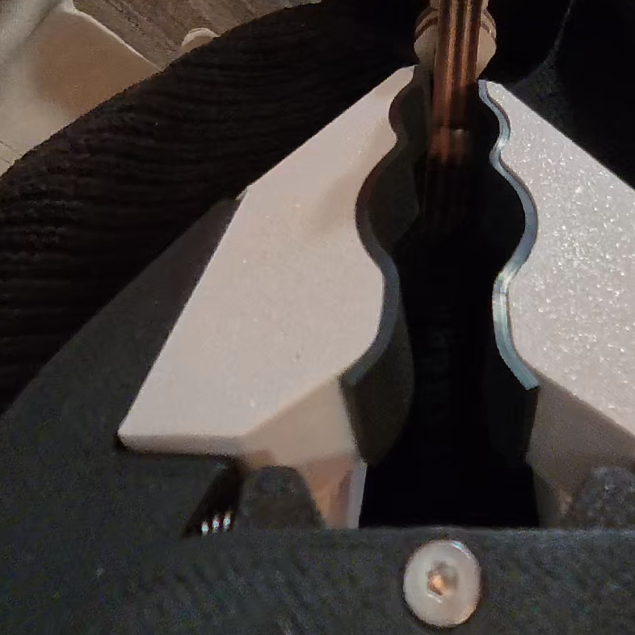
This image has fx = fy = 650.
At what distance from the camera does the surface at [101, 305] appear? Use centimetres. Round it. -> I'd estimate 17 cm.
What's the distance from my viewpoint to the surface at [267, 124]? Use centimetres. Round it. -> Roughly 18 cm from the viewpoint.
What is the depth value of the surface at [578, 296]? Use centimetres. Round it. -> Maybe 8 cm.
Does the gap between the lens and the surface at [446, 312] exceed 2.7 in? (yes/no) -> Yes
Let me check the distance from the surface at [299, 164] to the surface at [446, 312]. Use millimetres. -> Close to 65 mm.
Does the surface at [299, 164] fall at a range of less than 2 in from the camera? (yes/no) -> No
